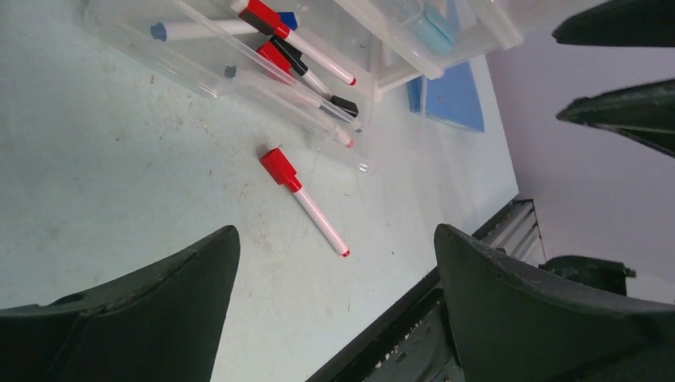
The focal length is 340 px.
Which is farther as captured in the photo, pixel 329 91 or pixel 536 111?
pixel 536 111

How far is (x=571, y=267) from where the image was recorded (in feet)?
1.19

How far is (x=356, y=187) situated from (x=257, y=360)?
16.1 centimetres

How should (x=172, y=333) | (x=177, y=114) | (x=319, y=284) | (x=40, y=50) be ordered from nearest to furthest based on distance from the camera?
(x=172, y=333)
(x=40, y=50)
(x=177, y=114)
(x=319, y=284)

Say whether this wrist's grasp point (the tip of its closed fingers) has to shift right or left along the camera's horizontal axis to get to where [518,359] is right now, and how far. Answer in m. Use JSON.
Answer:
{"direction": "right", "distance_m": 0.044}

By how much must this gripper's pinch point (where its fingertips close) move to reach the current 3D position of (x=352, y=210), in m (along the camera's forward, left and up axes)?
(0.154, -0.013, 0.001)

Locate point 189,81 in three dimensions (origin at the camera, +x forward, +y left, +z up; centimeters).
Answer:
(21.0, 9.3, 6.8)

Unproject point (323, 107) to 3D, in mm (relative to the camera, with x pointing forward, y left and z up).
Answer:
(263, 12, 65)

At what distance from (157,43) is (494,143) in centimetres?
52.7

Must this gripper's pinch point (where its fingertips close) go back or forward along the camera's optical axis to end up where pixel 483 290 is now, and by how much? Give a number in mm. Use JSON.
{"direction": "back", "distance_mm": 51}

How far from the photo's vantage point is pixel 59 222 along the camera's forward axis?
0.16 metres

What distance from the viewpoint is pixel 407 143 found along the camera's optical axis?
38.4cm

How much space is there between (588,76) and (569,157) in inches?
5.48

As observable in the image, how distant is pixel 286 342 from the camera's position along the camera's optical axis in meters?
0.24

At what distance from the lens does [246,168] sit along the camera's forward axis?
23.4 centimetres

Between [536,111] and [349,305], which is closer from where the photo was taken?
[349,305]

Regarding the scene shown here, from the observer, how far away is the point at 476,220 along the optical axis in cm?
48.2

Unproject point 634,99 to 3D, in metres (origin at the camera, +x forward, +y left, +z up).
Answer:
(0.132, -0.115, 0.036)

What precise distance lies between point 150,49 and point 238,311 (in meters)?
0.17

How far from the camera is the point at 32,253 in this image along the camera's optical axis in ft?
0.49

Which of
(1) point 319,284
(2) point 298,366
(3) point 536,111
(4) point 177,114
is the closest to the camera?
(4) point 177,114

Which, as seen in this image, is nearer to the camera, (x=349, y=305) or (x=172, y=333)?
(x=172, y=333)

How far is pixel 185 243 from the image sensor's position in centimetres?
19.8

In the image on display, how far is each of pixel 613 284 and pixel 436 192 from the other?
7.73 inches

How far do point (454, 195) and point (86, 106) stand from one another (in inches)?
15.49

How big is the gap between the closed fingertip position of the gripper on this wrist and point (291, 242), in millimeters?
110

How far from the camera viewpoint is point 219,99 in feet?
0.74
